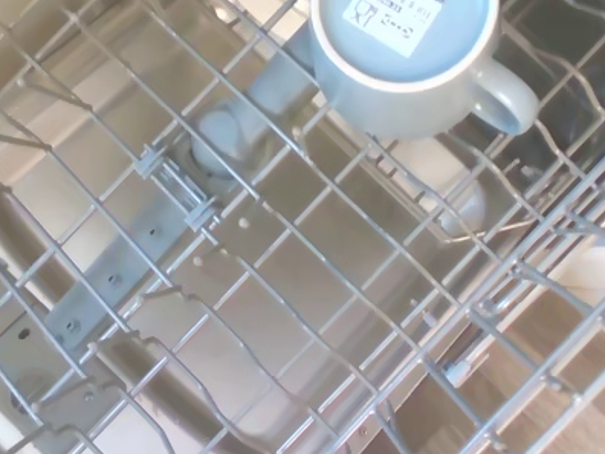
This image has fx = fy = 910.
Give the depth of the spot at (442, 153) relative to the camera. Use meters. It's 0.779 m away.
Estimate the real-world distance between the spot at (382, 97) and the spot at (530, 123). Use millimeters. Somewhere around 73 mm.
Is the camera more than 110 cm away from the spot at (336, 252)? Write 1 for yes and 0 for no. 0
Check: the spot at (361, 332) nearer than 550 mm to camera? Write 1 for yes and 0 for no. 0
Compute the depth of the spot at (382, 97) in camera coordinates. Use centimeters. About 37.2 cm from the camera.
